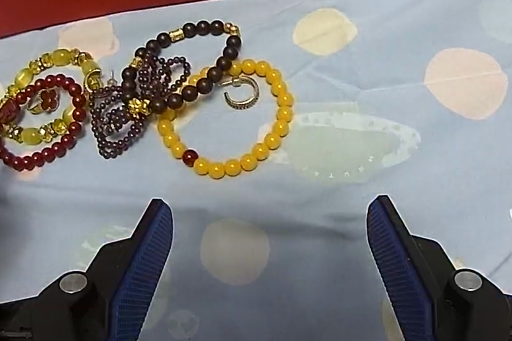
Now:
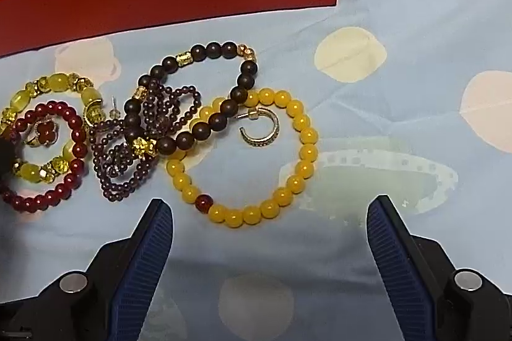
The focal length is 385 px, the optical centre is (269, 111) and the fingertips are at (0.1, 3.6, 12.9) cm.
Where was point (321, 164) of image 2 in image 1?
[296, 124]
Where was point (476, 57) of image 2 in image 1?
[441, 36]
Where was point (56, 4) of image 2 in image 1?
out of view
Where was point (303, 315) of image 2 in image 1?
[278, 259]
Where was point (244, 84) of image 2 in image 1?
[228, 55]
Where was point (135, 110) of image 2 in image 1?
[132, 77]
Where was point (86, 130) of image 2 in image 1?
[85, 96]
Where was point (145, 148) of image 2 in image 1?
[139, 107]
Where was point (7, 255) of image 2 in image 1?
[5, 211]
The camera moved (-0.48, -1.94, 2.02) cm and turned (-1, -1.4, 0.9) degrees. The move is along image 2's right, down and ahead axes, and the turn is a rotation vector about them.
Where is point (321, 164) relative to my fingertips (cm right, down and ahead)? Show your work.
Same point in image 1: (296, 124)
Lens distortion: small
Corrected for the turn = (296, 124) rotated by (1, 1.4, -0.9) degrees = (306, 117)
Disparity in y = 117 - 164 = -47 px
Pixels from centre = 117 - 111 = 6 px
Depth = (focal length × move down - pixels from centre × move ahead) / disparity = (385 × (-1.94) - 6 × 2.02) / (-47) = (-746.9 - 12.12) / (-47) = -759.02 / (-47) = 16.1 cm
Right of the camera = (x - centre x) × depth / focal length = (321 - 269) × 16.1 / 385 = 2.2 cm
Down from the camera = (y - centre y) × depth / focal length = (164 - 111) × 16.1 / 385 = 2.2 cm
Offset = (right, down, depth) - fingertips = (2.2, 2.2, 16.1) - (0.1, 3.6, 12.9) = (2.1, -1.4, 3.2) cm
Would closing now pinch that exact spot? no
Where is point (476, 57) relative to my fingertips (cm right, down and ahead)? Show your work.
Same point in image 1: (441, 36)
Lens distortion: noticeable, but triangulation still works here
Corrected for the turn = (441, 36) rotated by (1, 1.4, -0.9) degrees = (452, 25)
Disparity in y = 25 - 57 = -32 px
Pixels from centre = 25 - 111 = -86 px
Depth = (focal length × move down - pixels from centre × move ahead) / disparity = (385 × (-1.94) - (-86) × 2.02) / (-32) = (-746.9 - (-173.72)) / (-32) = -573.18 / (-32) = 17.9 cm
Right of the camera ≈ 10.8 cm
Down from the camera ≈ -2.8 cm
Offset = (right, down, depth) - fingertips = (10.8, -2.8, 17.9) - (0.1, 3.6, 12.9) = (10.7, -6.4, 5.0) cm
Would closing now pinch that exact spot? no
